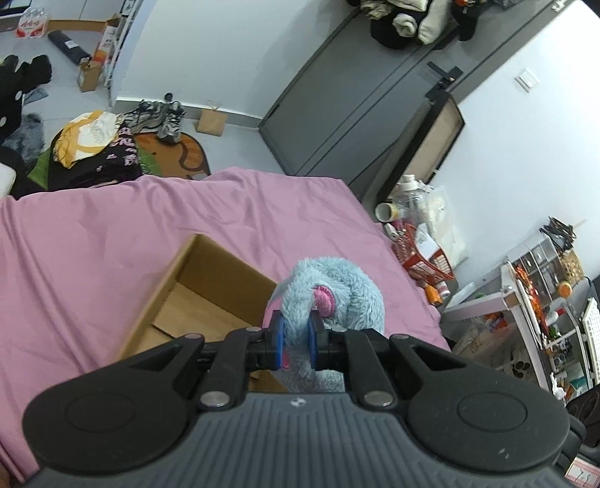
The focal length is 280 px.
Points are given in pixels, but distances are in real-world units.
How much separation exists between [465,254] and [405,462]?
44.01 inches

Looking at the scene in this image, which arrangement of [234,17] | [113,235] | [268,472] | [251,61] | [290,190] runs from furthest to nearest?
1. [251,61]
2. [234,17]
3. [290,190]
4. [113,235]
5. [268,472]

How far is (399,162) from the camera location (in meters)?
0.76

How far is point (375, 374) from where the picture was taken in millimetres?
70

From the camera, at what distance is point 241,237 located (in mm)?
415

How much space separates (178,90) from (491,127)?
1.37 m

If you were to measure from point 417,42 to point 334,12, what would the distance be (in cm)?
47.2

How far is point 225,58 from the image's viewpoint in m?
1.05

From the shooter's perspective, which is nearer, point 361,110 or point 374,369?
point 374,369

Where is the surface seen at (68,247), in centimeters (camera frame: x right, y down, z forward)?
(-26.1, -0.3, 24.0)

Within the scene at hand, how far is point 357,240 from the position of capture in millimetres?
600

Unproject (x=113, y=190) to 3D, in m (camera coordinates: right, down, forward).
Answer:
(-0.250, -0.082, 0.314)

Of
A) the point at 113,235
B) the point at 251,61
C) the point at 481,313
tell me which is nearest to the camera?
the point at 113,235

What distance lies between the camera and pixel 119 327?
9.51 inches

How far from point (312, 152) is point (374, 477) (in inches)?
57.48

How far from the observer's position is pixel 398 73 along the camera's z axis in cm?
100.4

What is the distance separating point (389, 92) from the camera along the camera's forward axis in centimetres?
105.6

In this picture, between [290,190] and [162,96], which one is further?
[162,96]

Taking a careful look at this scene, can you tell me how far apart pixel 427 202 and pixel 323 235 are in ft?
1.52

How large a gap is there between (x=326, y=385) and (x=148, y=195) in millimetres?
338

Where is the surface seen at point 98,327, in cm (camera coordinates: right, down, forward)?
(-20.5, 7.9, 22.6)

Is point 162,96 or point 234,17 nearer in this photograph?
point 234,17

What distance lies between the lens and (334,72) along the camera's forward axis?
3.984 ft
